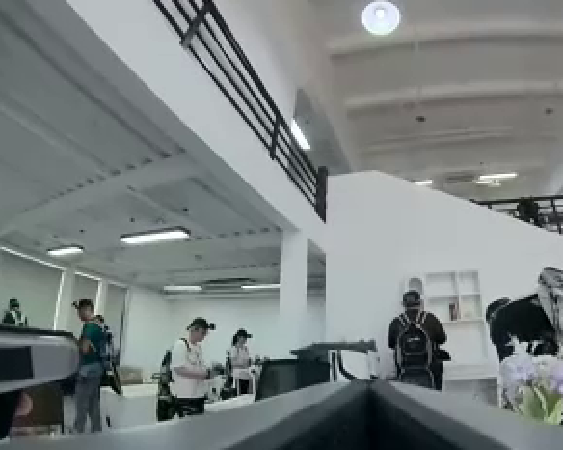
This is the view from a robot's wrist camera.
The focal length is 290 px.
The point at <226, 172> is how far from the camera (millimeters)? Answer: 2544 millimeters
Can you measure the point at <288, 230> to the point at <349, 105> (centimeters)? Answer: 446.0 centimeters
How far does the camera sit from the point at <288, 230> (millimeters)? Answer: 3778 millimeters
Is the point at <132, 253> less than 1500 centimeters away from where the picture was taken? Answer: Yes
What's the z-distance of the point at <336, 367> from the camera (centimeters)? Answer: 247.6 centimeters
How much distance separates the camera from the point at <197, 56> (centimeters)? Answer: 236.7 centimeters
